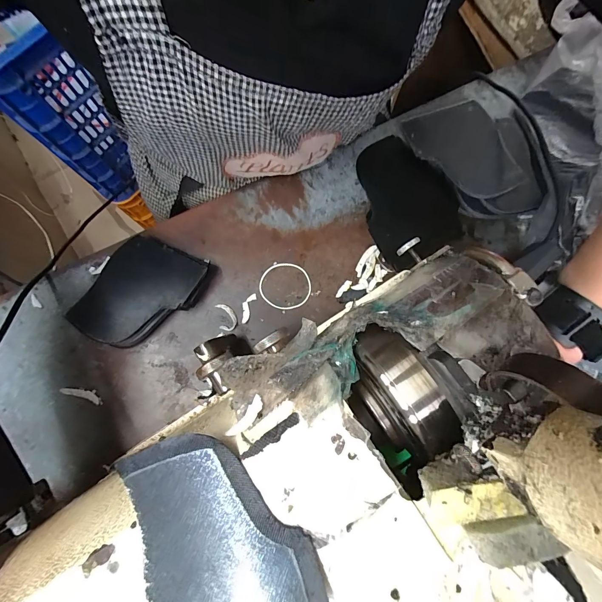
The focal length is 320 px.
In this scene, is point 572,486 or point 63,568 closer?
point 572,486

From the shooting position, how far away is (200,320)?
1.111ft

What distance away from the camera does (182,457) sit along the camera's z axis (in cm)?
18.1

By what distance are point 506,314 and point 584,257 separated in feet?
0.37

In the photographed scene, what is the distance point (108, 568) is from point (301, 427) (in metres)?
0.13

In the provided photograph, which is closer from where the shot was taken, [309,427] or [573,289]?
[309,427]

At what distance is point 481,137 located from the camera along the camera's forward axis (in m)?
0.35

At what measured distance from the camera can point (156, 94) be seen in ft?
0.65

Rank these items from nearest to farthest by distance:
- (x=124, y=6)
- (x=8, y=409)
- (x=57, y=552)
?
(x=124, y=6) < (x=57, y=552) < (x=8, y=409)

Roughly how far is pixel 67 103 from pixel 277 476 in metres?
0.69

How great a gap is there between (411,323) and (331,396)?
69 mm

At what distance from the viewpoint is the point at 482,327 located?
0.20 meters

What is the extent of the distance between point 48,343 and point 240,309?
20.1 cm

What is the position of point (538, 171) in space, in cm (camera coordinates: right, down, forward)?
(25.3, -13.7, 33.9)

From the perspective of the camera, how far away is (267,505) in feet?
0.59

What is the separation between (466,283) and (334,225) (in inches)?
7.03

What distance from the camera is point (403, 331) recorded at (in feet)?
0.67

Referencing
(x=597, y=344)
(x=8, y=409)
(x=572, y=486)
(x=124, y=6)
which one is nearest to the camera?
(x=572, y=486)

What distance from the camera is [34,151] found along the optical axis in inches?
43.38

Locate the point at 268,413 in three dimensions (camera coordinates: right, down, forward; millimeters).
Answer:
(-20, 69, 196)

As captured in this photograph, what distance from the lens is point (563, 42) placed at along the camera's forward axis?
0.36 meters

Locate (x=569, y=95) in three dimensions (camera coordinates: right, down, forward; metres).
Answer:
(0.281, -0.214, 0.333)

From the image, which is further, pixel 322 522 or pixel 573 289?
pixel 573 289
